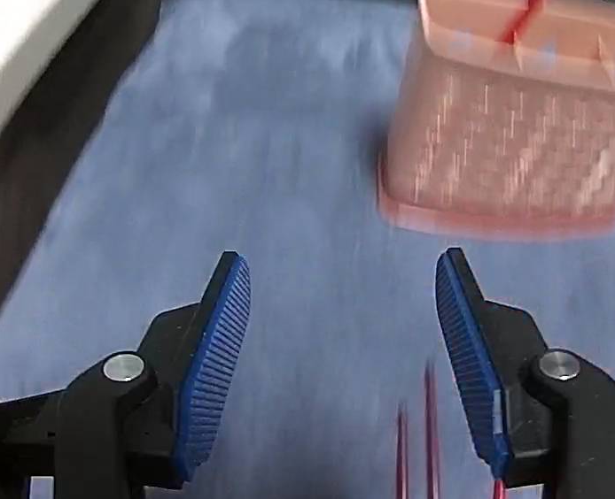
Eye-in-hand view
Question: Not the pixel distance, the real one: how far is the light pink holder seen at (534, 122) from point (494, 93)? [cm]
Answer: About 3.3 cm.

Question: What's the spatial distance between point (175, 29) and point (228, 187)? [cm]
Answer: About 18.4 cm.

Question: Range to point (393, 437)? [cm]
Answer: About 28.5 cm.

Question: What margin of depth does point (228, 187) have over the light pink holder seen at (534, 122)? [cm]
Answer: About 9.5 cm.

Question: Estimate the camera's range to point (312, 385). [cm]
Answer: About 30.0 cm.

